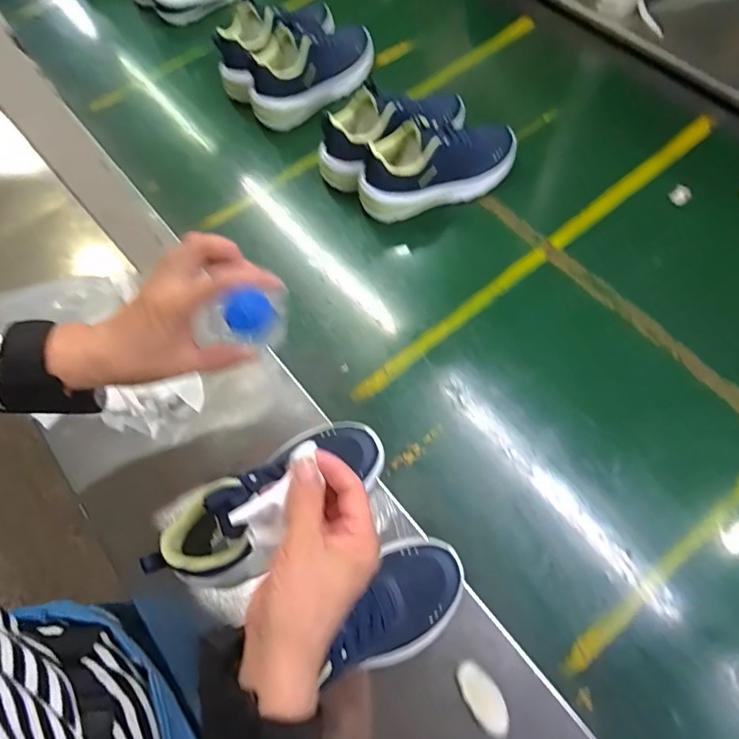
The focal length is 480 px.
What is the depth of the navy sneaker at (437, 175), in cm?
63.6
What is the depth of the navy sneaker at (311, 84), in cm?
72.3
